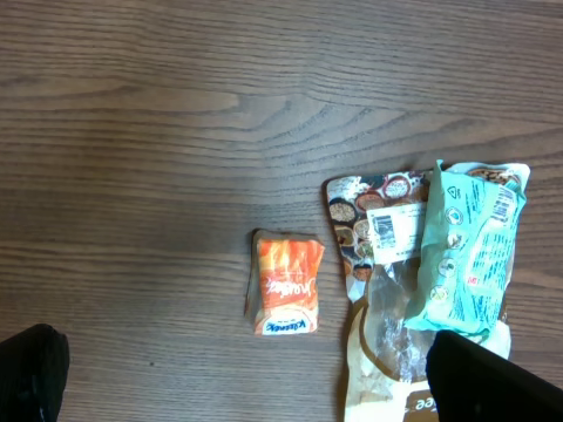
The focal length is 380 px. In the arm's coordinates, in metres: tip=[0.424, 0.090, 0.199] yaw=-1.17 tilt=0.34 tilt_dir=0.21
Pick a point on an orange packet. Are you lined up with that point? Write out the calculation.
Orange packet: pixel (287, 253)
Spot straight below the gripper: (224, 223)
Offset right in the image ≈ 0.045 m
Offset up in the image ≈ -0.018 m
Image right, in the arm's axes = (cos(yaw), sin(yaw)) = (cos(-1.17), sin(-1.17)) = (0.390, -0.921)
Image up, in the arm's axes = (-sin(yaw), cos(yaw)) = (0.921, 0.390)
Move = offset right · image right + offset up · image up = 0.045 · (0.390, -0.921) + (-0.018) · (0.921, 0.390) = (0.001, -0.048) m
Target = tip + move = (0.424, 0.090) + (0.001, -0.048) = (0.425, 0.042) m
Length of the move = √(0.001² + (-0.048)²) = 0.048 m
Lined up (within 0.02 m)? 0.048 ≥ 0.02, so no
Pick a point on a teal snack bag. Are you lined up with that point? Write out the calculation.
Teal snack bag: pixel (475, 198)
Spot straight below the gripper: (224, 223)
Offset right in the image ≈ 0.172 m
Offset up in the image ≈ 0.024 m
Image right, in the arm's axes = (cos(yaw), sin(yaw)) = (cos(-1.17), sin(-1.17)) = (0.390, -0.921)
Image up, in the arm's axes = (-sin(yaw), cos(yaw)) = (0.921, 0.390)
Move = offset right · image right + offset up · image up = 0.172 · (0.390, -0.921) + 0.024 · (0.921, 0.390) = (0.089, -0.149) m
Target = tip + move = (0.424, 0.090) + (0.089, -0.149) = (0.513, -0.059) m
Length of the move = √(0.089² + (-0.149)²) = 0.174 m
Lined up (within 0.02 m)? 0.174 ≥ 0.02, so no
